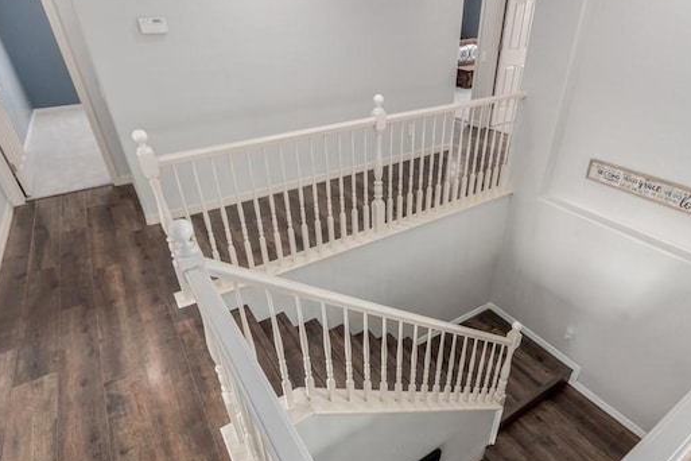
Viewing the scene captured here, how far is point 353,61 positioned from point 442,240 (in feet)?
6.64

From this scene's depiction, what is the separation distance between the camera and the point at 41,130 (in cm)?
639

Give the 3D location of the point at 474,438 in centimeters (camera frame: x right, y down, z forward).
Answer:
(110, 176, 309)

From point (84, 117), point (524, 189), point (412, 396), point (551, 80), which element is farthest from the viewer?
point (84, 117)

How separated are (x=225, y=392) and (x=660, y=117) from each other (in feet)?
10.8

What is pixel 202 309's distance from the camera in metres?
1.11

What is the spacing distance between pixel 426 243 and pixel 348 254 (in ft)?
2.85

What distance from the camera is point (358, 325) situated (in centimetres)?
351

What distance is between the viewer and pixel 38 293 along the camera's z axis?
8.76 feet

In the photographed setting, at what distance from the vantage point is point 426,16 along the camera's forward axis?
421 cm

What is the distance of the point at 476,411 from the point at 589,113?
257 cm

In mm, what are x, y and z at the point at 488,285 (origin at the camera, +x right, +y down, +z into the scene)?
(1723, 662, 4458)

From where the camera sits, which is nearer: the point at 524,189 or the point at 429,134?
the point at 524,189

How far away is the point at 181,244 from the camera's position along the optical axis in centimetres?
127

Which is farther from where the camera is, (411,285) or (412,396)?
(411,285)

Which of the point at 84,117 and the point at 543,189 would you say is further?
the point at 84,117

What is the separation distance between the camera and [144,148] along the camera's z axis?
6.72 feet

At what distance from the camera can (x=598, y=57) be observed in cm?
287

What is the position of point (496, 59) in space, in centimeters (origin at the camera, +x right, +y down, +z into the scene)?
(208, -231, 521)

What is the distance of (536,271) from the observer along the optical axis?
3836 millimetres

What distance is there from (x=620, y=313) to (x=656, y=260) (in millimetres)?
593

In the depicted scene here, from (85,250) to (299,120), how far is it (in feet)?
7.03

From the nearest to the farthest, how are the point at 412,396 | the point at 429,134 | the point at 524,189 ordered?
the point at 412,396 → the point at 524,189 → the point at 429,134
